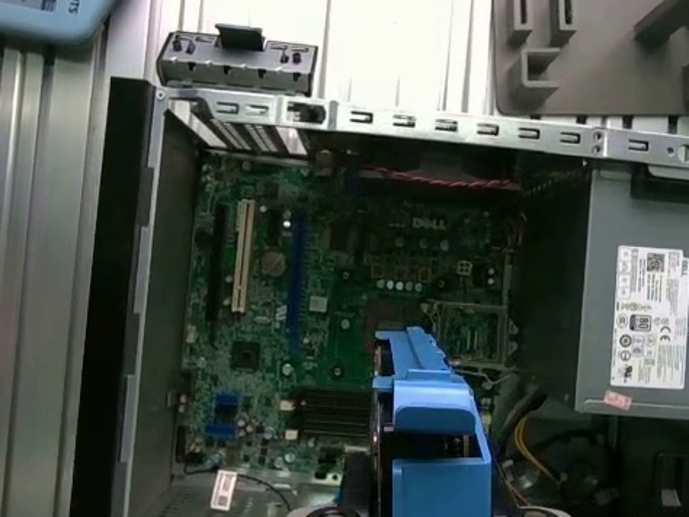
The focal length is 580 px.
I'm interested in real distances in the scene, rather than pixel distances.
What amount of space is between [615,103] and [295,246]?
0.288 m

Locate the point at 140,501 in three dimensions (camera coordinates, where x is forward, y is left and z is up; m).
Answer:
(0.374, 0.129, -0.155)

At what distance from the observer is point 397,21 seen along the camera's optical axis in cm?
47.1

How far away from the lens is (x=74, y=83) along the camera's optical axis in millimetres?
477

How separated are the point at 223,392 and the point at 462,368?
18.6 centimetres

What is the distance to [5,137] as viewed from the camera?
1.569 feet

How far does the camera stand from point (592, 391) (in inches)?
12.05

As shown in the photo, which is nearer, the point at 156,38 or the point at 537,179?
the point at 537,179

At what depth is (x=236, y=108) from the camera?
11.73 inches

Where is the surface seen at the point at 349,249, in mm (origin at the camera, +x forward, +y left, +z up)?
(452, -5, 7)

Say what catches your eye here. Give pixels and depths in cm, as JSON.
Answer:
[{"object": "green motherboard", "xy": [319, 321], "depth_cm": 45.2}]

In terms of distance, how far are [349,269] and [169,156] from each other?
0.520 ft

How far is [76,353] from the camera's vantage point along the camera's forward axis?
47.5cm

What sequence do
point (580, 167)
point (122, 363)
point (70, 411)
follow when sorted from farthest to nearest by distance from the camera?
point (70, 411)
point (580, 167)
point (122, 363)

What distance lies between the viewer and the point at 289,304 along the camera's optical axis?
0.449m

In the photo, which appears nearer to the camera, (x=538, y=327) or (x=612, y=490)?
(x=538, y=327)

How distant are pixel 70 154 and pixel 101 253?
0.722ft

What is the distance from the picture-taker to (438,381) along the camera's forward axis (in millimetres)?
132
